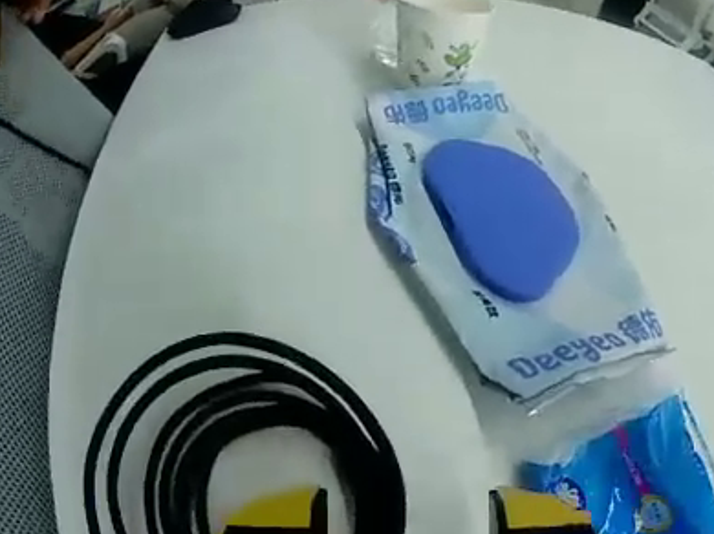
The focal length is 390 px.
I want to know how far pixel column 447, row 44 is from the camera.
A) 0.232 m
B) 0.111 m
A) 0.232 m

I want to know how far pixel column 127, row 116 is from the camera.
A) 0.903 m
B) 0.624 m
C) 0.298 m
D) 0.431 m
C) 0.298 m

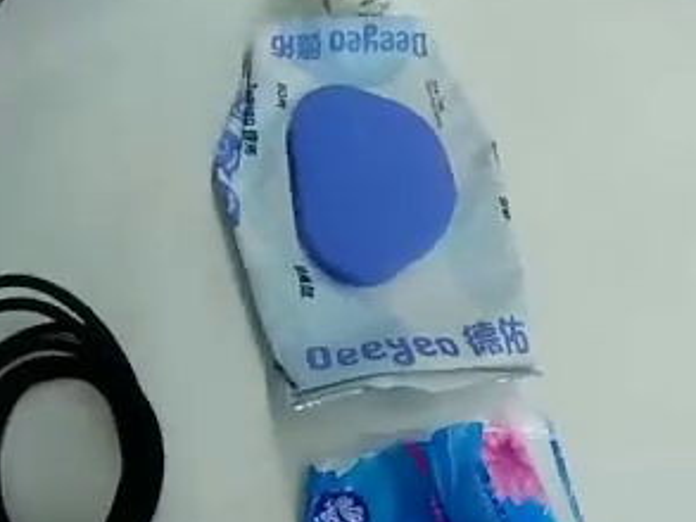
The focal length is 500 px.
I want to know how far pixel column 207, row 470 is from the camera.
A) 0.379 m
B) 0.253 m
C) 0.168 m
C) 0.168 m

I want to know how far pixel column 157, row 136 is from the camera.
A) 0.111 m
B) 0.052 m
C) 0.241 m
C) 0.241 m

